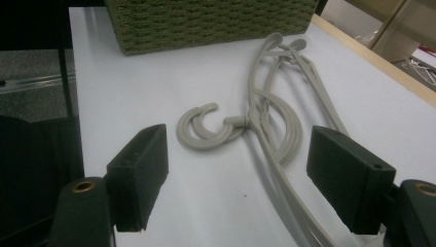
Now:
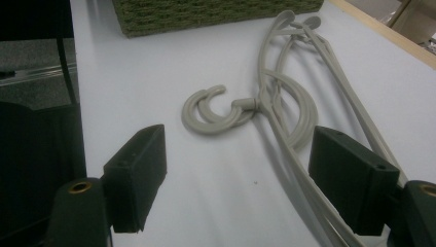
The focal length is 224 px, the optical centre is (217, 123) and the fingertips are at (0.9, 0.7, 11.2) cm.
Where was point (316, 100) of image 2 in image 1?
[301, 117]
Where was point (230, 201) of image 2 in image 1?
[222, 212]
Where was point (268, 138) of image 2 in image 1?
[257, 153]
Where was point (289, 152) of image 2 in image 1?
[276, 167]
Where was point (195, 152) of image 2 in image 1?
[189, 167]
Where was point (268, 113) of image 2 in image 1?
[257, 130]
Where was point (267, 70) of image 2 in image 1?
[257, 89]
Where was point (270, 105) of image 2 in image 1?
[259, 122]
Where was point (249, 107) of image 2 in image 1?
[239, 124]
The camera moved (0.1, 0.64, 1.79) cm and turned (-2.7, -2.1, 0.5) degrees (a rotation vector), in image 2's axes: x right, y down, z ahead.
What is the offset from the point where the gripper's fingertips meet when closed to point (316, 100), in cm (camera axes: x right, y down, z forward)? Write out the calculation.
In image 1: (301, 117)
Lens distortion: small
Corrected for the turn = (301, 117) rotated by (2.7, 2.1, -0.5) degrees = (311, 105)
Disparity in x = 311 − 316 = -5 px, too small to triangulate
Depth ≈ 28.5 cm
Right of the camera = (x − centre x) × depth ÷ focal length = (316 − 217) × 28.5 ÷ 224 = 12.6 cm
Down from the camera = (y − centre y) × depth ÷ focal length = (100 − 123) × 28.5 ÷ 224 = -2.9 cm
From the fingertips = (right, down, depth) − fingertips = (12.6, -2.9, 28.5) − (0.9, 0.7, 11.2) = (11.7, -3.6, 17.3) cm
Would closing now pinch that exact spot? no
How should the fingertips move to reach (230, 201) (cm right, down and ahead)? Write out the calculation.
In image 1: (222, 212)
Lens distortion: small
Corrected for the turn = (222, 212) rotated by (2.7, 2.1, -0.5) degrees = (231, 200)
Disparity in x = 231 − 230 = 1 px, too small to triangulate
Depth ≈ 19.6 cm
Right of the camera = (x − centre x) × depth ÷ focal length = (230 − 217) × 19.6 ÷ 224 = 1.1 cm
Down from the camera = (y − centre y) × depth ÷ focal length = (201 − 123) × 19.6 ÷ 224 = 6.8 cm
From the fingertips = (right, down, depth) − fingertips = (1.1, 6.8, 19.6) − (0.9, 0.7, 11.2) = (0.2, 6.1, 8.4) cm
Would closing now pinch that exact spot? no
